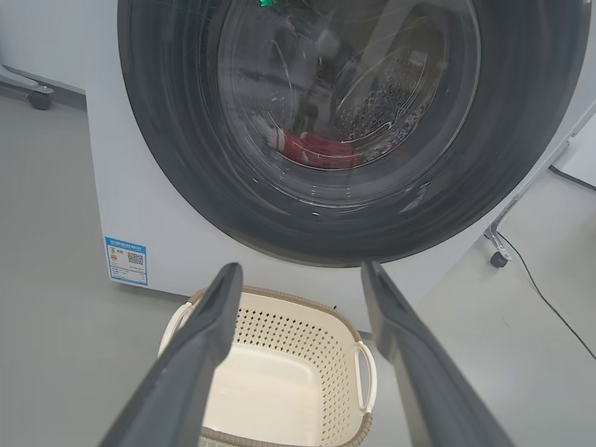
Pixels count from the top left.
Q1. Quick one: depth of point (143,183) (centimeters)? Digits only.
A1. 40.0

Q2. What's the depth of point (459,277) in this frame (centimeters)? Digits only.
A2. 95.6

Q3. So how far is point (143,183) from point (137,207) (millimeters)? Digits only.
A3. 44

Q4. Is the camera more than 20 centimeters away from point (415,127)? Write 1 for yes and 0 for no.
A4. 1

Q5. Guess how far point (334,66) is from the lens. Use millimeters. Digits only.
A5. 374

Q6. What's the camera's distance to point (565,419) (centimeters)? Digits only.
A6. 66.3

